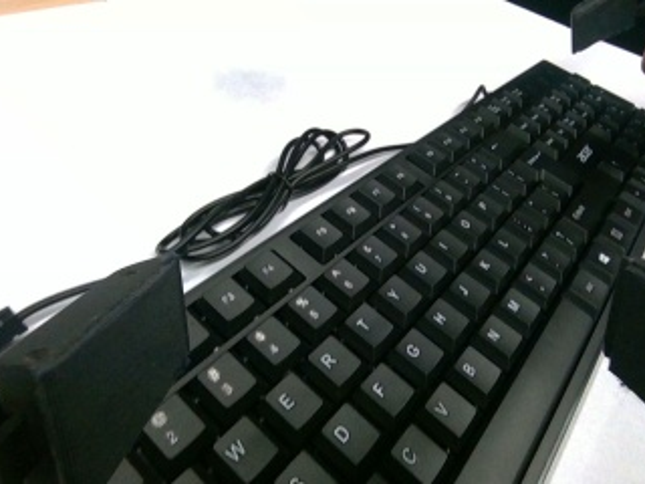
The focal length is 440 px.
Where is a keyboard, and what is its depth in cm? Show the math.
Position in the image: (396, 331)
Edges: (262, 242), (583, 383)
Apparent span = √((583 − 262)² + (383 − 242)²) = 351 px
Real span ≈ 13.3 cm
Depth = focal length × real span / apparent span = 440 × 13.3 / 351 = 16.7 cm
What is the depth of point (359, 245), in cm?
17.9
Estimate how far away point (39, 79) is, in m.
0.249
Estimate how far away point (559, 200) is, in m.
0.230
